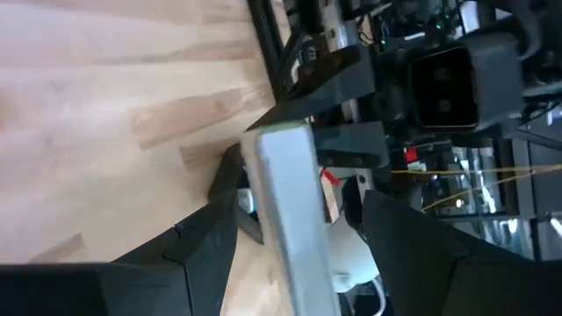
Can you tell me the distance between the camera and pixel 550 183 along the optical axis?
3754 millimetres

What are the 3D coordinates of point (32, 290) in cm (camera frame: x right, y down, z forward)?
(-3.0, 1.6, 3.5)

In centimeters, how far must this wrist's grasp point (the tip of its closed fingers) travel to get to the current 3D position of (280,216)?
1.7

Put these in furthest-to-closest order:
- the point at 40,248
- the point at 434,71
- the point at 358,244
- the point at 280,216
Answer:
the point at 358,244
the point at 40,248
the point at 434,71
the point at 280,216

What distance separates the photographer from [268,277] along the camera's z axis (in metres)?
0.43

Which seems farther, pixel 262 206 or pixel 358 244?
pixel 358 244

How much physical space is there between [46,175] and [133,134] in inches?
3.19

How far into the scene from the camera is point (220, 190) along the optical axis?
0.34 meters

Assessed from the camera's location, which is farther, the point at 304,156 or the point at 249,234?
the point at 249,234

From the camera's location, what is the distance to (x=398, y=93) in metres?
0.17

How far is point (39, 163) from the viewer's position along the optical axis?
7.98 inches

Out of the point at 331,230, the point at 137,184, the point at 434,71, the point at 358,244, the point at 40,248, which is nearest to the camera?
the point at 434,71

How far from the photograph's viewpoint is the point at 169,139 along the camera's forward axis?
1.017 ft

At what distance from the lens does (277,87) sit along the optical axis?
1.772 ft

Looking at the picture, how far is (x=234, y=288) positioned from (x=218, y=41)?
0.34 meters

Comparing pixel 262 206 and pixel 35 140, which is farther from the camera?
pixel 35 140

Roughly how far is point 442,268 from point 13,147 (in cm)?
25.3

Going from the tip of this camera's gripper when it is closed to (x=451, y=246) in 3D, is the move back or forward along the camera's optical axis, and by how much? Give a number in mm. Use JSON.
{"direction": "back", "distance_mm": 44}

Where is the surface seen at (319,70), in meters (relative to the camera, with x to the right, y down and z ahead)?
(0.023, -0.051, 0.170)

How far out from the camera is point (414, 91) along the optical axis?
0.17 meters

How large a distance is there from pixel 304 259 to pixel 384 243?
48 mm

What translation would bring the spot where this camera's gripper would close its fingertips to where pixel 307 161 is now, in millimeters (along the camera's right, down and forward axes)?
(2, -16, 16)

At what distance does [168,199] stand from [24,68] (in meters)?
0.16

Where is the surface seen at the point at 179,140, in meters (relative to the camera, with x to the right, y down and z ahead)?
(-0.113, -0.018, 0.323)

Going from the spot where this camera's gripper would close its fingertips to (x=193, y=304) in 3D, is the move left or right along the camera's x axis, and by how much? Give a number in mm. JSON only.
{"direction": "left", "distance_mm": 30}

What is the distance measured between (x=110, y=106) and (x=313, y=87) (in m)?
0.20

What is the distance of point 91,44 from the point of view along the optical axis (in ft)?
0.82
